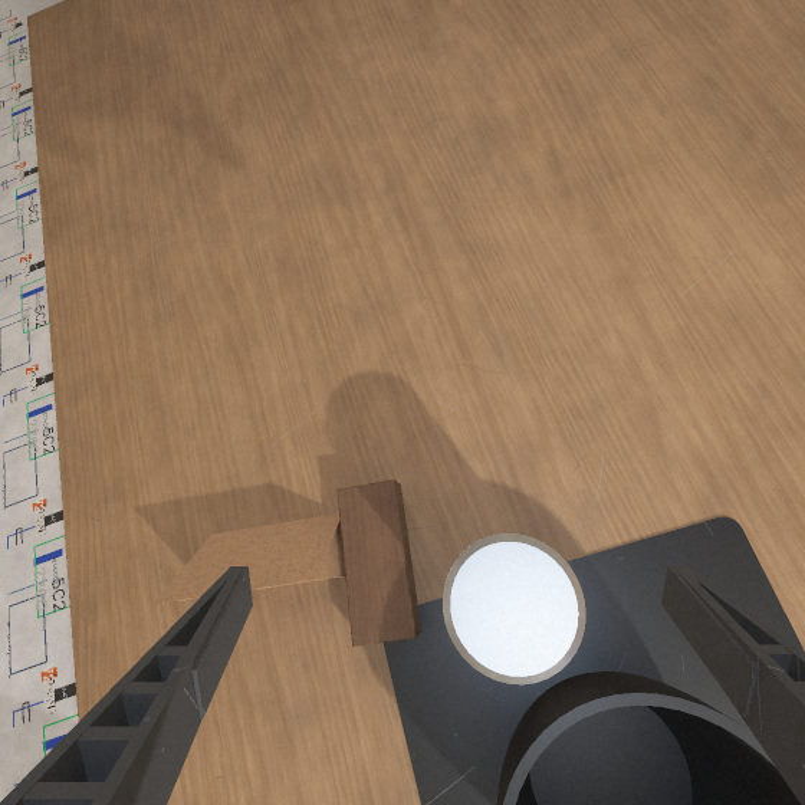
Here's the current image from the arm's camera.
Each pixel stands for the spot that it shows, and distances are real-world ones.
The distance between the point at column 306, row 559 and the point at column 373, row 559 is 4.5 cm.
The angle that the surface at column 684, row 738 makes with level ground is 69°.
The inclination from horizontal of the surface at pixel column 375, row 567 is 0°.
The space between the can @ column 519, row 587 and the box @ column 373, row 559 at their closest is 2.9 cm.
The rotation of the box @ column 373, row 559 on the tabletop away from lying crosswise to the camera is 82°.
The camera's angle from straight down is 20°.
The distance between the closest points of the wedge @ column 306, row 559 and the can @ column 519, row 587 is 8.1 cm.
